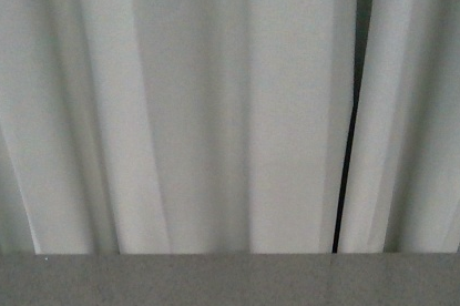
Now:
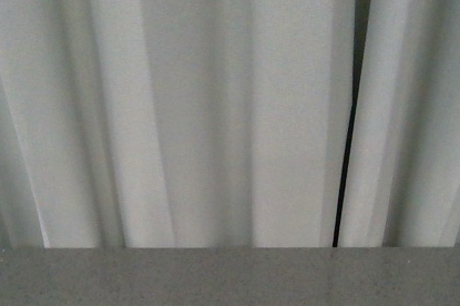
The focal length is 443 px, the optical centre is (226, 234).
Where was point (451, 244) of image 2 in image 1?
[454, 250]
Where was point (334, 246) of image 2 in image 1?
[333, 252]
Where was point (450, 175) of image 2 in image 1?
[454, 180]
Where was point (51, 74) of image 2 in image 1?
[40, 75]
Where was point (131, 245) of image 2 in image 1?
[125, 251]
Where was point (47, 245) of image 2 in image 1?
[37, 251]
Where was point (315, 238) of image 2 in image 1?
[314, 244]
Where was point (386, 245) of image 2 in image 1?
[387, 251]
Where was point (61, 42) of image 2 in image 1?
[50, 42]
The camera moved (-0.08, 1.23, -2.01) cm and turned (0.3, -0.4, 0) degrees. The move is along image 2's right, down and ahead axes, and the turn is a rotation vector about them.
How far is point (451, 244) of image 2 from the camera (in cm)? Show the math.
Same point in image 1: (454, 250)
Lens distortion: small
Without the rotation = (454, 250) rotated by (-0.3, 0.4, 0) degrees = (458, 252)
Parallax in y = 252 - 244 = 8 px, too small to triangulate
Depth ≈ 66.9 cm
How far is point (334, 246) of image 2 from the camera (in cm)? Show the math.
Same point in image 1: (333, 252)
Lens distortion: small
Without the rotation = (333, 252) rotated by (-0.3, 0.4, 0) degrees = (336, 254)
Parallax in y = 254 - 246 = 8 px, too small to triangulate
Depth ≈ 68.8 cm
